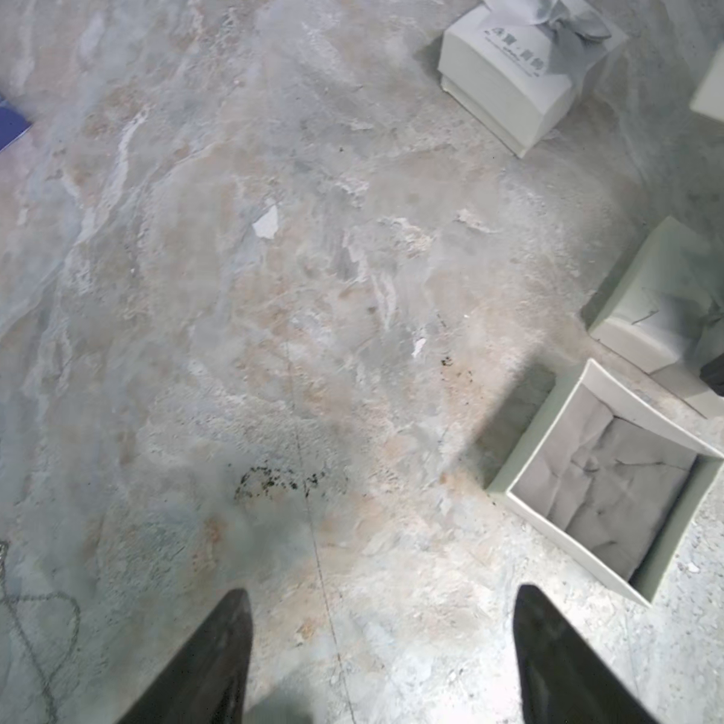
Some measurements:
Are my finger tips less than 30 centimetres off from the box near 592,378?

yes

